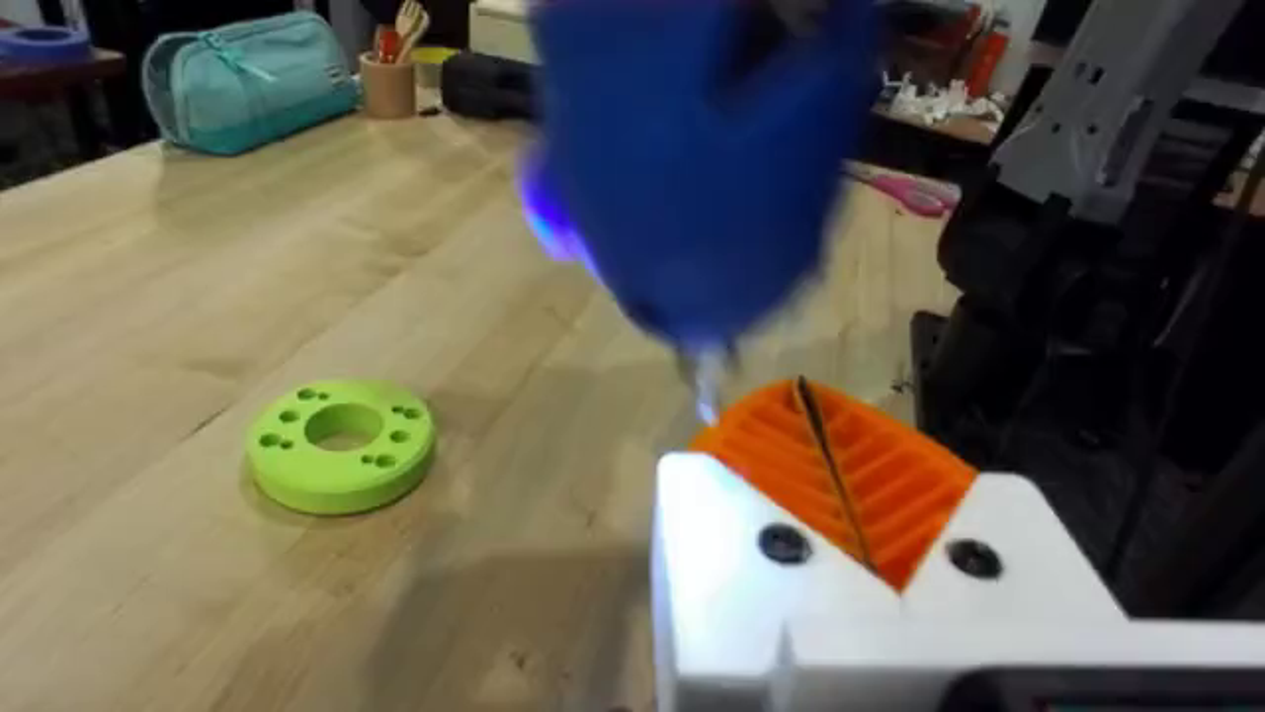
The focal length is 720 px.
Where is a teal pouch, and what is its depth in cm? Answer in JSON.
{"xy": [248, 82], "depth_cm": 66.9}
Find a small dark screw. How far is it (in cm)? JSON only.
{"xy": [783, 544], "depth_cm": 11.4}
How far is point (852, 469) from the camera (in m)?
0.134
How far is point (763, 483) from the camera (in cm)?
12.9
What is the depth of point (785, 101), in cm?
9.0
